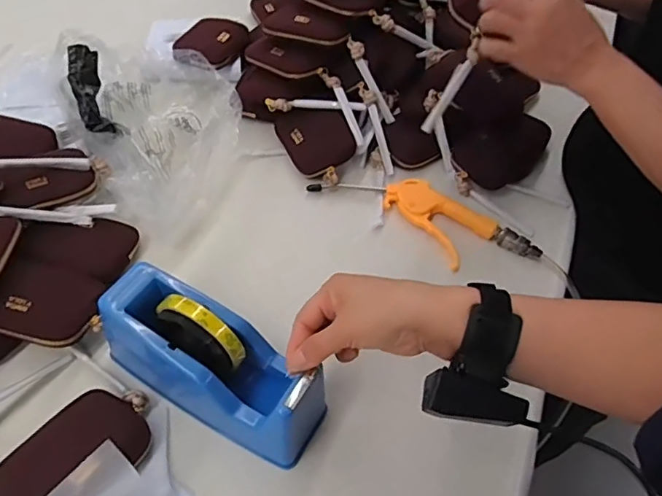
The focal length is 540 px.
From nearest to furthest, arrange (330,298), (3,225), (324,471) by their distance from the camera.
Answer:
(330,298)
(324,471)
(3,225)

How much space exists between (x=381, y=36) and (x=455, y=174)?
209 mm

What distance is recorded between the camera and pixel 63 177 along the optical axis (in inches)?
23.38

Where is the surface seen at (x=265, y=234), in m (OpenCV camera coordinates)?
(-0.081, -0.016, 0.657)

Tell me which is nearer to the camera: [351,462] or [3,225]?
[351,462]

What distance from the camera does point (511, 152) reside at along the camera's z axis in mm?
697

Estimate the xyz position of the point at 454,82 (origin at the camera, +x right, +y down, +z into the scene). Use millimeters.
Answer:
(138, -185, 601)

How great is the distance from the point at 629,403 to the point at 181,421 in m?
0.36

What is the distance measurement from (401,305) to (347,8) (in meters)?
0.49

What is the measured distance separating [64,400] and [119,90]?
417mm

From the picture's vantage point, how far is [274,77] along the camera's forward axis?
2.375ft

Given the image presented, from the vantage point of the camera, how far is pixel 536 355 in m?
0.38

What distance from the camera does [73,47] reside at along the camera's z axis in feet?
2.04

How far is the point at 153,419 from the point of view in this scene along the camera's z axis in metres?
0.47

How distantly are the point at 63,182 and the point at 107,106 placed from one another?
0.493 ft

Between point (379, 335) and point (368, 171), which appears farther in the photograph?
point (368, 171)

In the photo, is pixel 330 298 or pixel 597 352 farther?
pixel 330 298

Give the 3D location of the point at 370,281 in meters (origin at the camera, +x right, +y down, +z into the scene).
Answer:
(0.029, 0.025, 0.406)

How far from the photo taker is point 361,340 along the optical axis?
1.311 feet

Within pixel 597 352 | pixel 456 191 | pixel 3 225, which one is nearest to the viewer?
pixel 597 352

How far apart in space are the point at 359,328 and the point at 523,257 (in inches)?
12.50

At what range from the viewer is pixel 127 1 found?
1.18 metres

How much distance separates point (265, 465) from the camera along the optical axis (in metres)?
0.47
